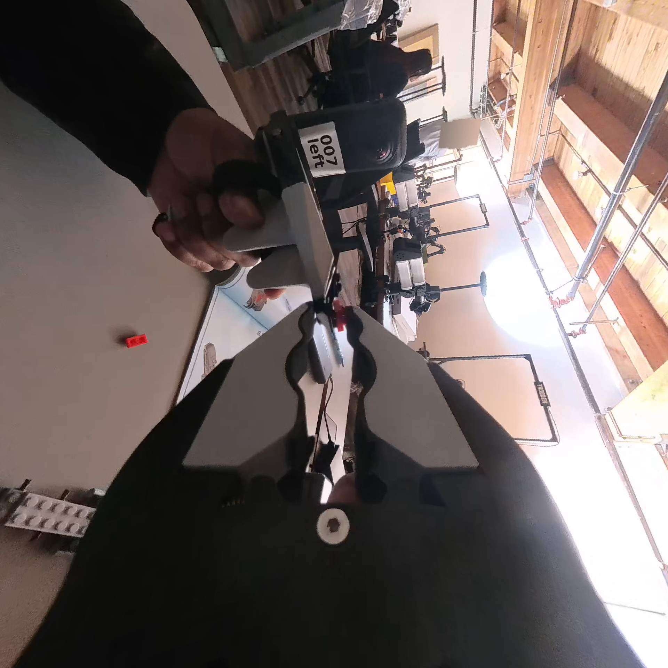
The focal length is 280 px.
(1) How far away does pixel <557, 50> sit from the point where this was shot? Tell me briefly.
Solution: Somewhere near 3.95 metres.
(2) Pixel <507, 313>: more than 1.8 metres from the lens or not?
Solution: yes
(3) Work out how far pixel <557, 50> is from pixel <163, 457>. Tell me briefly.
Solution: 6.44 metres or so.
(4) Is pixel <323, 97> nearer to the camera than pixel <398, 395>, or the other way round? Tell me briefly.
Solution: Going with pixel <398, 395>.
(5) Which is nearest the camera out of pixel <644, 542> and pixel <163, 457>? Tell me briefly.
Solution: Pixel <163, 457>.
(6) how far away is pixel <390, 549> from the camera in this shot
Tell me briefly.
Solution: Close to 0.05 metres.
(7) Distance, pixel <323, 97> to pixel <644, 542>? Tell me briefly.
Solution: Best guess: 5.37 metres.
